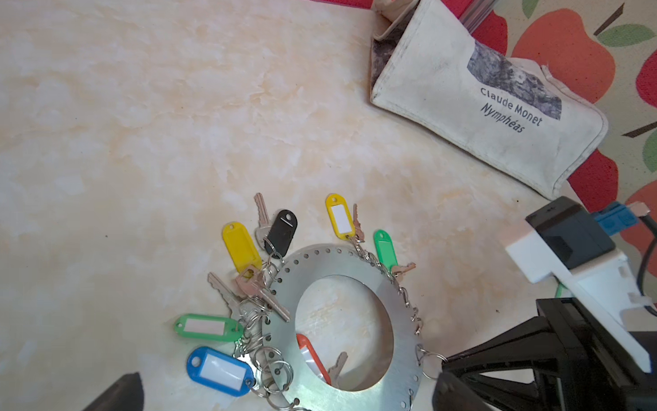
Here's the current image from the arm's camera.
The Euclidean distance from the tagged keys seen at <263, 296> to point <371, 232> measures 141mm.
The camera is separated from point <25, 377> by 149mm.
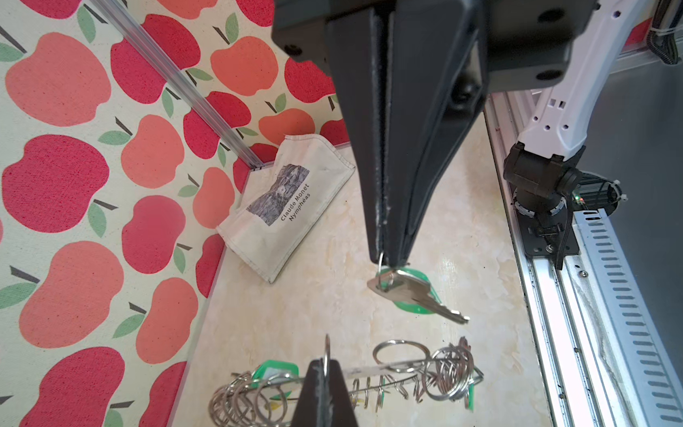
The Euclidean distance from point <522, 210> to the cloth pouch seen at <289, 206> measures 472mm.
The camera is separated from the cloth pouch seen at <289, 206> by 662mm.
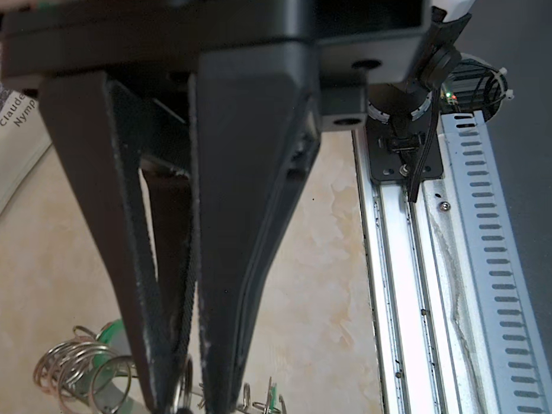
The Euclidean distance from point <452, 399> to point <345, 319> measures 105mm.
The camera is separated from point <500, 366> by 426mm.
